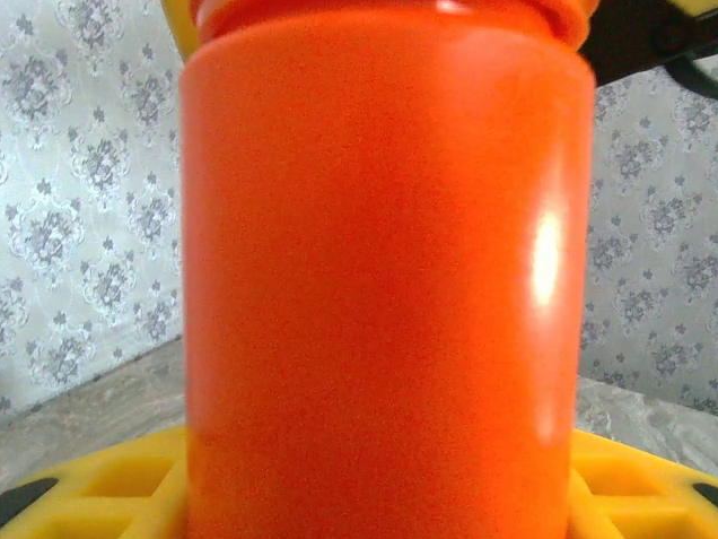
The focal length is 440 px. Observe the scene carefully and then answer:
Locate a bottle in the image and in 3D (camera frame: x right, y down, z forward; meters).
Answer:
(382, 283), at (0.002, 0.001, 0.045)

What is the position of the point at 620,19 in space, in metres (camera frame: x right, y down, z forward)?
(0.054, -0.051, 0.089)

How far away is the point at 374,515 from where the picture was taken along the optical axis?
0.157 ft

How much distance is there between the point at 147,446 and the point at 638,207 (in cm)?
66.8

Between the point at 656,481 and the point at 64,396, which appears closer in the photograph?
the point at 656,481

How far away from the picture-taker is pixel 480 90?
0.140 ft

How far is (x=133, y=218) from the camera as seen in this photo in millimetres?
491

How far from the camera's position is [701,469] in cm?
44.9

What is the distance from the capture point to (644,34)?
0.089 m

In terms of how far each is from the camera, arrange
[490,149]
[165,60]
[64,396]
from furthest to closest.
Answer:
[165,60], [64,396], [490,149]

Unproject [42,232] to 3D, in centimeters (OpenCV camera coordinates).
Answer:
(-29.1, -3.4, 40.6)

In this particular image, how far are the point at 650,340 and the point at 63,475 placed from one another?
2.364ft

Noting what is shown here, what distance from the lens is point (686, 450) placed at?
475 mm

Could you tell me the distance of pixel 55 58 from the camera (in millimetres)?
388

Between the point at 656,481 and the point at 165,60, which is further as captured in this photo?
the point at 165,60

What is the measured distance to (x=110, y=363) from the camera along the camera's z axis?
0.503 metres

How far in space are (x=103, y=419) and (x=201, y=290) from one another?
460mm

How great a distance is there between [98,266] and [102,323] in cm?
6.6
